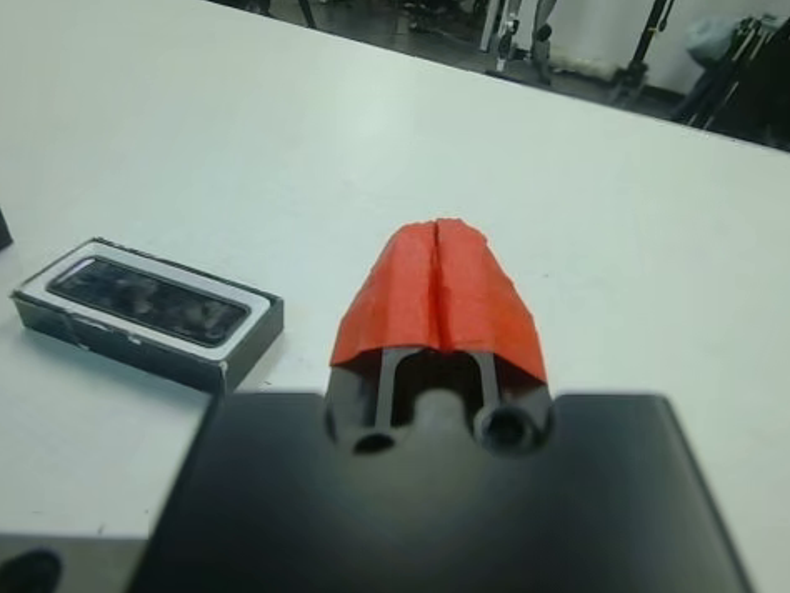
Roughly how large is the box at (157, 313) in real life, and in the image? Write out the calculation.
Physical span ≈ 10.6 cm
Edge pixels: (40, 272), (264, 352)
Span in the image = √((264 - 40)² + (352 - 272)²) = 238 px
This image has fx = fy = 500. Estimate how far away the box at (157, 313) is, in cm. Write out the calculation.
Distance from the camera = focal length × physical span / span in the image = 500 × 10.6 / 238 = 22.3 cm
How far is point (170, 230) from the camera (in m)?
0.29
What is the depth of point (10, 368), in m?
0.20
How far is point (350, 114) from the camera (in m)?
0.47
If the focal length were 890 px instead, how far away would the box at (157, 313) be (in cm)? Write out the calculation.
Distance from the camera = focal length × physical span / span in the image = 890 × 10.6 / 238 = 39.6 cm
